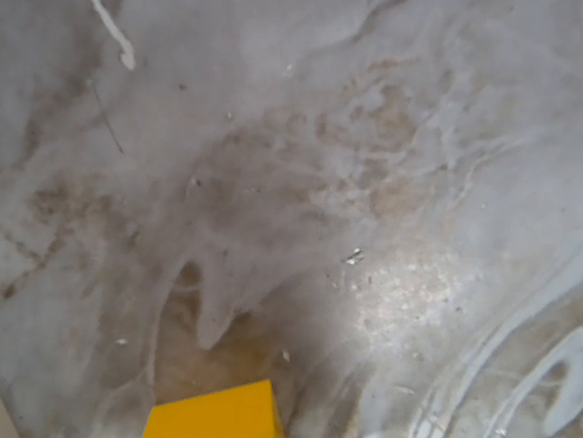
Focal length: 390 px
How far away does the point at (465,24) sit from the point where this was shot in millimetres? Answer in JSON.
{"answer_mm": 84}

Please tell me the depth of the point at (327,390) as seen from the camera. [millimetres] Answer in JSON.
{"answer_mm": 100}

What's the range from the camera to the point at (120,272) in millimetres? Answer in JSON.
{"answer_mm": 88}

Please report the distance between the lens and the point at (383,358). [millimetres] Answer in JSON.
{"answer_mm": 100}

